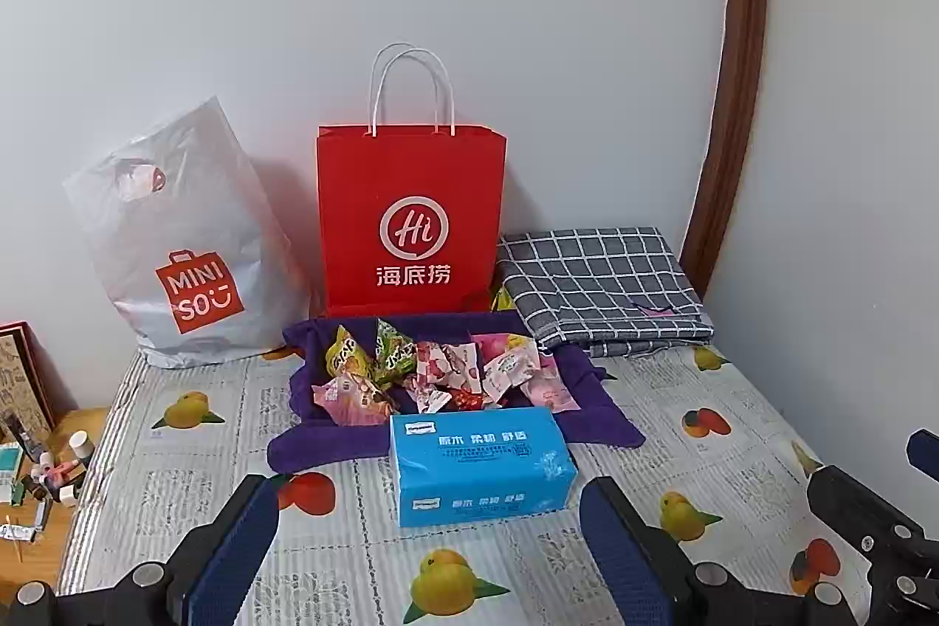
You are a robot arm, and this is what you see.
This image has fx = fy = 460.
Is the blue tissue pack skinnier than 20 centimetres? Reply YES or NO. YES
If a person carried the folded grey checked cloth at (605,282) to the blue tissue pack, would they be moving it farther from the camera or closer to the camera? closer
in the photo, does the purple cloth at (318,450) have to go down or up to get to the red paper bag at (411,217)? up
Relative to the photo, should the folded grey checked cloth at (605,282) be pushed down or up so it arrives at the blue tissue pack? down
